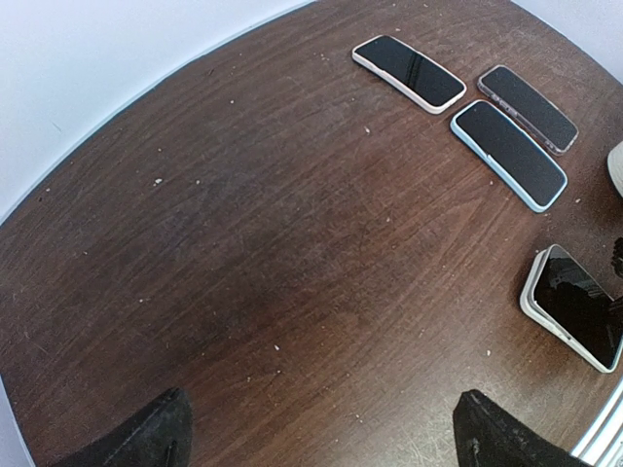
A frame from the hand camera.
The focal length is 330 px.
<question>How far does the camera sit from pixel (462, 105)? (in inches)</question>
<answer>Roughly 14.3 in.</answer>
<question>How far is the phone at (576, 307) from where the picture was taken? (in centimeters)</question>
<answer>I'd say 25.2 cm.</answer>
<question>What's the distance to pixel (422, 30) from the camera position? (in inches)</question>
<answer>Roughly 16.7 in from the viewpoint.</answer>
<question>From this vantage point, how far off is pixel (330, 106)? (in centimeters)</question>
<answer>Close to 37.2 cm.</answer>
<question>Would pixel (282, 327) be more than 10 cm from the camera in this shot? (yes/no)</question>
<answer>yes</answer>
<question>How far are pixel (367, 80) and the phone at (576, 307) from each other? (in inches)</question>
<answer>About 14.2 in.</answer>
